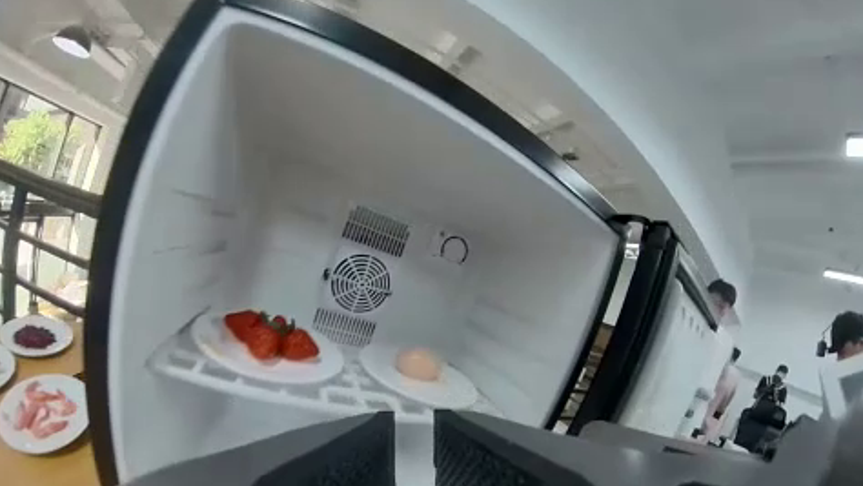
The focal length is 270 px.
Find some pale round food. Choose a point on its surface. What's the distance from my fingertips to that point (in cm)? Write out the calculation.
Where the fingertips would meet: pixel (429, 406), depth: about 11.0 cm
Pale round food: pixel (419, 368), depth: about 30.9 cm
Forward = object depth - fingertip depth = 30.9 - 11.0 = 19.9 cm
Right of the fingertips: about 0.2 cm
Down from the fingertips: about 5.0 cm
Distance = sqrt(forward^2 + right^2 + down^2) = sqrt(19.9^2 + 0.2^2 + 5.0^2) = 20.5 cm
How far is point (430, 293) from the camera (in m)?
0.411
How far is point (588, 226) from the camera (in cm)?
23.2
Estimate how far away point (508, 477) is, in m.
0.065
